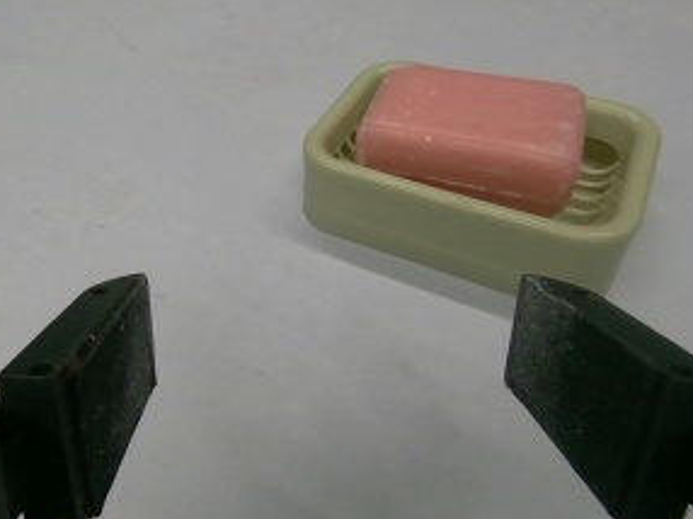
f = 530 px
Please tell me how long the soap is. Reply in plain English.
Judging from the image, the soap is about 7.5 cm long.
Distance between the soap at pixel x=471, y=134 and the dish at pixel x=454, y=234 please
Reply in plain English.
The estimated distance from the dish to the soap is 3.4 cm.
